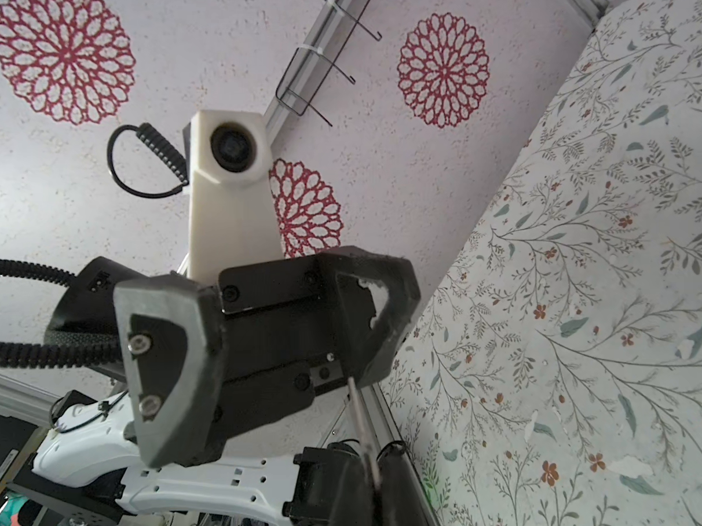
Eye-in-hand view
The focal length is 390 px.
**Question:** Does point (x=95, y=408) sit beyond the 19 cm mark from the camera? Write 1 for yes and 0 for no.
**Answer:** 1

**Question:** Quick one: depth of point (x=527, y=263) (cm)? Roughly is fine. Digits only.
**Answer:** 50

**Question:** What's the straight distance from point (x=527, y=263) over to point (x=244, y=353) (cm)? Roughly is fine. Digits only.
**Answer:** 42

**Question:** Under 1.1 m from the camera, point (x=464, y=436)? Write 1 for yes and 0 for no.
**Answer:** 1

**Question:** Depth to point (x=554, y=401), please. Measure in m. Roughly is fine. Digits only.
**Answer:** 0.37

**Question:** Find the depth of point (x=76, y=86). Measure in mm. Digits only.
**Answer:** 576

